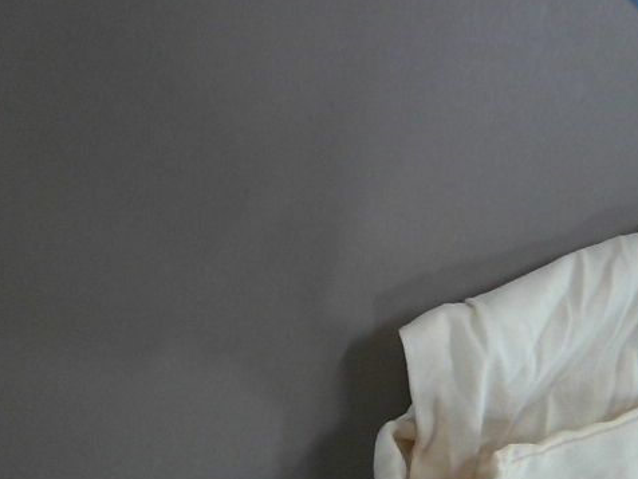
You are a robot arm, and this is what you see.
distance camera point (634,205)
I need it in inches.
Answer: around 9 inches
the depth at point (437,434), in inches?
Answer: around 8 inches
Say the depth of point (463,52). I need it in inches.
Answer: around 8 inches
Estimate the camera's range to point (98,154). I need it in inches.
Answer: around 7 inches
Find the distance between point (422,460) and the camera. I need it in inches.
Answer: around 8 inches
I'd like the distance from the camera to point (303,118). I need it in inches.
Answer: around 8 inches
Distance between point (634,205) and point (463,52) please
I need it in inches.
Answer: around 4 inches
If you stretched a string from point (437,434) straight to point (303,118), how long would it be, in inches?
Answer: around 4 inches
